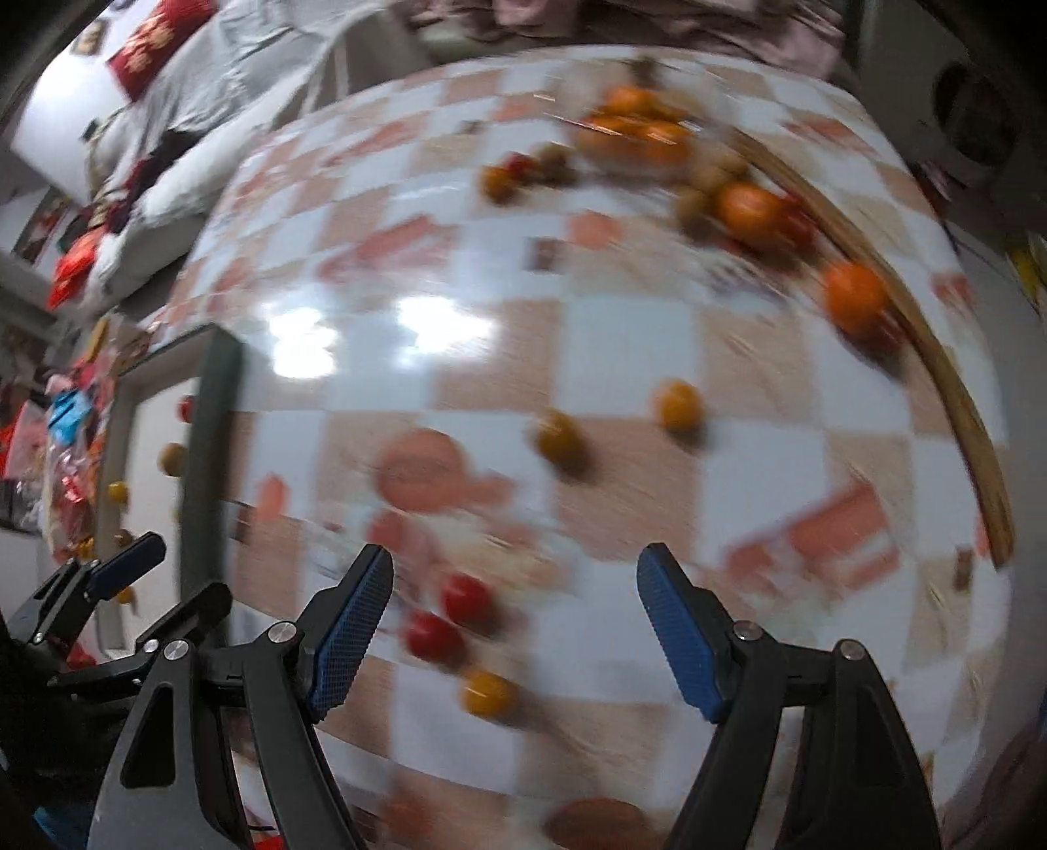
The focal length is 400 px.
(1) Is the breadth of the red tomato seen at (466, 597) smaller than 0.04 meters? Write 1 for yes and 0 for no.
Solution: 1
